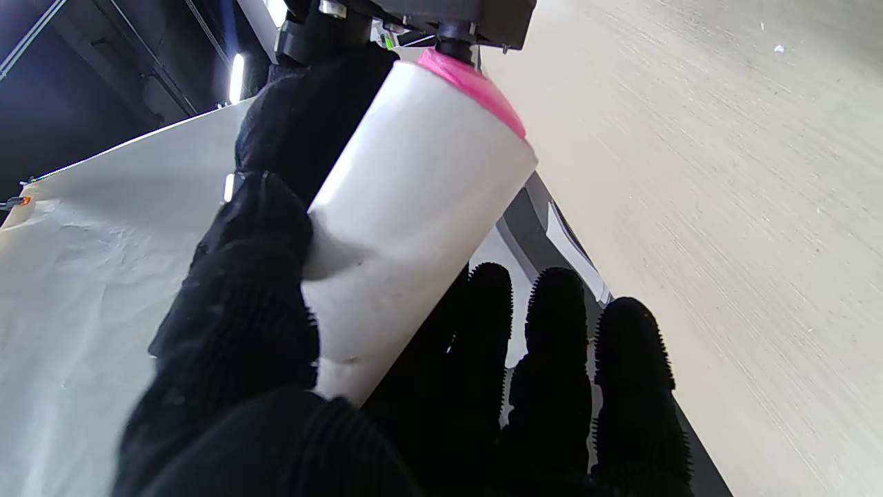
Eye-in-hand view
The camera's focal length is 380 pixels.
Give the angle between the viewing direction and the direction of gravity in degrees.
89
